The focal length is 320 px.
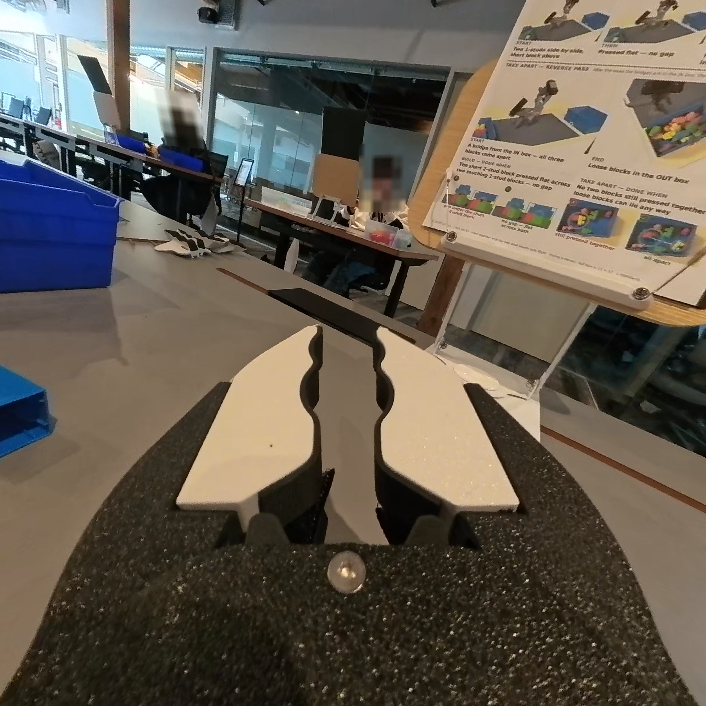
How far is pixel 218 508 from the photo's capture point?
0.198 ft

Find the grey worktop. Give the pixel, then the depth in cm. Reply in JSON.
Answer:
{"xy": [93, 325], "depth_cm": 29.3}

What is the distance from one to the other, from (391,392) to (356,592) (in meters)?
0.051

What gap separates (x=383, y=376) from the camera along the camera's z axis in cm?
9.7

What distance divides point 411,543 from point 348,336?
0.406 meters

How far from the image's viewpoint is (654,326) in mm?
3118

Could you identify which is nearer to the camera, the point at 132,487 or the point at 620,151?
the point at 132,487

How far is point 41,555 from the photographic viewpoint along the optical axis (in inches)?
5.04

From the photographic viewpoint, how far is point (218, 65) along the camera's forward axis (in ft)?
15.596

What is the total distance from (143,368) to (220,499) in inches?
9.59

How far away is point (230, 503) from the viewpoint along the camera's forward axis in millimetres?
61

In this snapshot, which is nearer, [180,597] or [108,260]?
[180,597]

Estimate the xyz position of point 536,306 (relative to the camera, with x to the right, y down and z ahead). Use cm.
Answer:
(194.8, -49.0, 339.5)

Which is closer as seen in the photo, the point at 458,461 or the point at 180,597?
the point at 180,597

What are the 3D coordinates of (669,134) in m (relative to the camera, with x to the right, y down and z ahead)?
(0.307, -0.212, 0.314)

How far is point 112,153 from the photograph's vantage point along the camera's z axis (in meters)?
2.843

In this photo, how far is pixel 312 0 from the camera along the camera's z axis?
3799mm

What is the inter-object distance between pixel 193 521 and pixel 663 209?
1.476ft
